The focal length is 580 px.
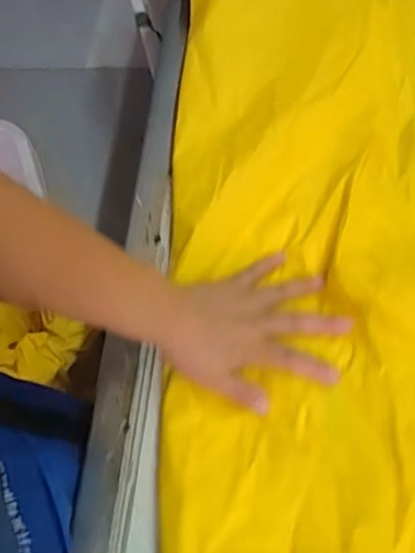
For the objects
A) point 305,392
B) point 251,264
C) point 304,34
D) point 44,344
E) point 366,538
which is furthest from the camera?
point 44,344

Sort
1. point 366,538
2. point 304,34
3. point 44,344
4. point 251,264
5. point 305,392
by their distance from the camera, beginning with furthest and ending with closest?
point 44,344, point 304,34, point 251,264, point 305,392, point 366,538

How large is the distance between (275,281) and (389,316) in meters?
0.106

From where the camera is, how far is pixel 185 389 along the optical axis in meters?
0.481

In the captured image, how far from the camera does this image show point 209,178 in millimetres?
565

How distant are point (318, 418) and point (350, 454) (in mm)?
37

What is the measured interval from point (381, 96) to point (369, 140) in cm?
5.3

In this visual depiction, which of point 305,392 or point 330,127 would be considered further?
point 330,127

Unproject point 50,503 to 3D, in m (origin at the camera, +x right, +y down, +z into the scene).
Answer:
(-0.122, 0.177, 0.463)

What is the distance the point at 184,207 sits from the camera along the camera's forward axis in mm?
566

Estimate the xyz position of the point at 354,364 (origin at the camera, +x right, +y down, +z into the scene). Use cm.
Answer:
(12.2, 7.2, 47.3)

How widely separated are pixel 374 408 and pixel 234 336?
0.413 feet

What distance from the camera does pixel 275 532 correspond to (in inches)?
17.00

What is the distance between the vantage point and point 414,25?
1.910ft

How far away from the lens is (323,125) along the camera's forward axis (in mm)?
563

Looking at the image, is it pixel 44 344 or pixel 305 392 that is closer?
pixel 305 392

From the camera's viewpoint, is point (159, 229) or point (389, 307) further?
point (159, 229)

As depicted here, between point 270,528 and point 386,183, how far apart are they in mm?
319

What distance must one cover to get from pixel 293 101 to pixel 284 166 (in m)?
0.073

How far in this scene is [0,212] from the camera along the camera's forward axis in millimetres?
345

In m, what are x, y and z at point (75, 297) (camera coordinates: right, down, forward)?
(-0.091, 0.014, 0.405)

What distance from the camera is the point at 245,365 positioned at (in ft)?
1.579

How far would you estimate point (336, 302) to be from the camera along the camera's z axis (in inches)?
19.96
